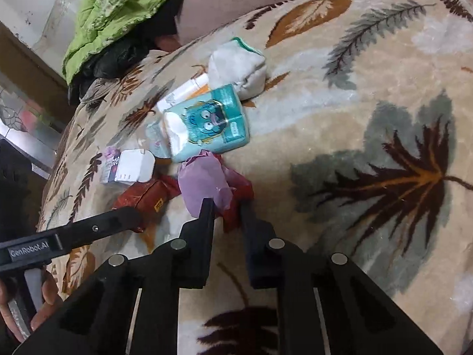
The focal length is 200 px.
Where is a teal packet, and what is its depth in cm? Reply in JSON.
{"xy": [209, 121], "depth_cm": 18.0}
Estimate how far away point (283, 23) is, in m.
0.26
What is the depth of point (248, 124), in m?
0.19
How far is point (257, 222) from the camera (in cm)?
9.7
